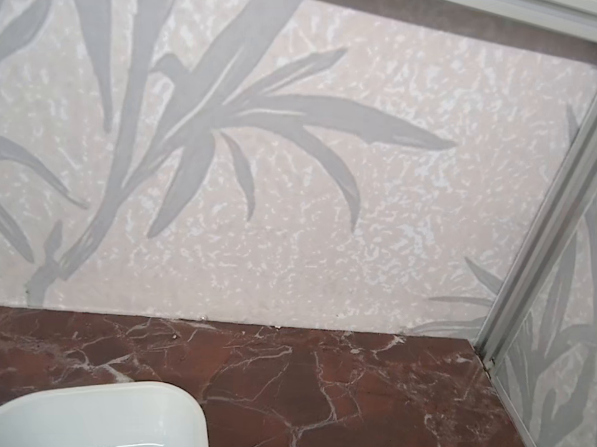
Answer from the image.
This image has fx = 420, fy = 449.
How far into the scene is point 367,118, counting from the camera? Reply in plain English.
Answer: It's roughly 46.2 centimetres from the lens.
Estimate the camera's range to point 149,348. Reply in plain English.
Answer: Somewhere near 47.2 centimetres.
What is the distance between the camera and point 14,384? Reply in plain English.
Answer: I'd say 41.0 centimetres.
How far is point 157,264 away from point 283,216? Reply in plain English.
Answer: Around 16.0 centimetres, point to point.
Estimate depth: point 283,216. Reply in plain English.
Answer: 50.3 centimetres, roughly.
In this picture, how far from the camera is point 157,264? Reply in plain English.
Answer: It's roughly 51.8 centimetres from the lens.
